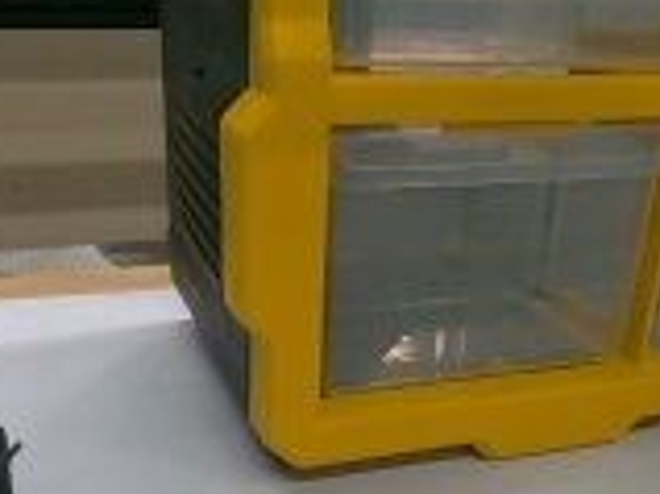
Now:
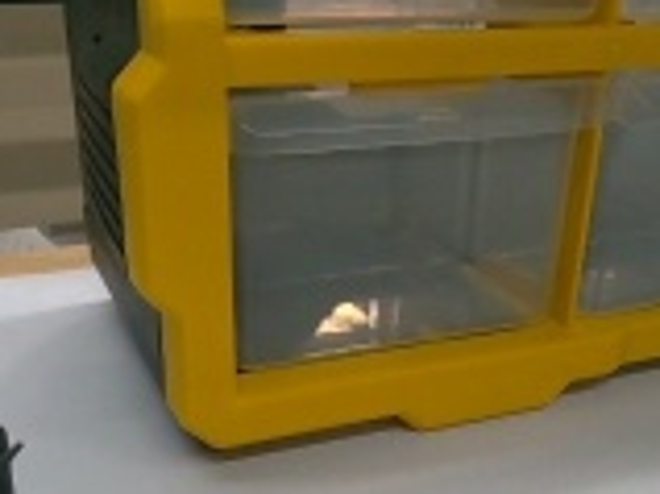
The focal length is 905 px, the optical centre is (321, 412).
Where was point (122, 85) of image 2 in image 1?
[231, 119]
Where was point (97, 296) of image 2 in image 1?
[177, 316]
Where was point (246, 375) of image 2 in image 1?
[329, 399]
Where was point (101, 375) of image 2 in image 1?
[180, 393]
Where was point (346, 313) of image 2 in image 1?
[413, 342]
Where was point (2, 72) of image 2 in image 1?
[71, 95]
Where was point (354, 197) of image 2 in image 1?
[440, 231]
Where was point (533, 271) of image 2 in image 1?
[607, 309]
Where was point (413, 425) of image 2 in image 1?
[484, 454]
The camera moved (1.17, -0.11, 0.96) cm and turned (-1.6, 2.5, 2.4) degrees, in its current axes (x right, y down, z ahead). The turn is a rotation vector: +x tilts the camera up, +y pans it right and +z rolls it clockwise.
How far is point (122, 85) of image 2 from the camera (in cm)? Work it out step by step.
Same point in image 1: (231, 119)
Lens distortion: small
With the camera's turn undone = (231, 119) rotated by (1.6, -2.5, -2.4) degrees = (177, 94)
Shift in x = 177 - 122 = 55 px
Pixels from centre = 177 - 321 = -144 px
Depth = (focal length * move right - pixels from centre * move ahead) / shift = (905 * 1.17 - (-144) * 0.96) / 55 = (1058.85 - (-138.24)) / 55 = 1197.09 / 55 = 21.8 cm
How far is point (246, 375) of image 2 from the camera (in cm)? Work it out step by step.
Same point in image 1: (329, 399)
Lens distortion: small
With the camera's turn undone = (329, 399) rotated by (1.6, -2.5, -2.4) degrees = (288, 374)
Shift in x = 288 - 246 = 42 px
Pixels from centre = 288 - 321 = -33 px
Depth = (focal length * move right - pixels from centre * move ahead) / shift = (905 * 1.17 - (-33) * 0.96) / 42 = (1058.85 - (-31.68)) / 42 = 1090.53 / 42 = 26.0 cm
